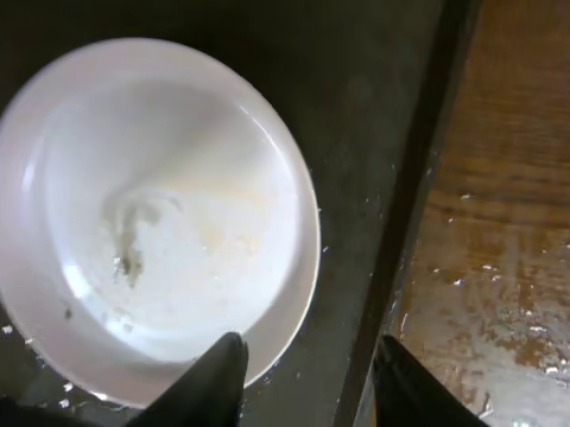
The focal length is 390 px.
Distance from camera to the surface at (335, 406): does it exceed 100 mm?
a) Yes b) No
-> a
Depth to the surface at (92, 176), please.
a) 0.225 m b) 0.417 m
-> a
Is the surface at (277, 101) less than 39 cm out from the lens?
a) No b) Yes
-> b
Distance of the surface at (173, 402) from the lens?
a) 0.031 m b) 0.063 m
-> b
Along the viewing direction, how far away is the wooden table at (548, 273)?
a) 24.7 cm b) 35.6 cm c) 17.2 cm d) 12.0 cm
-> c
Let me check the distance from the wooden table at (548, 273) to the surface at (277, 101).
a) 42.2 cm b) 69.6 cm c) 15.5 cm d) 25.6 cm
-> c
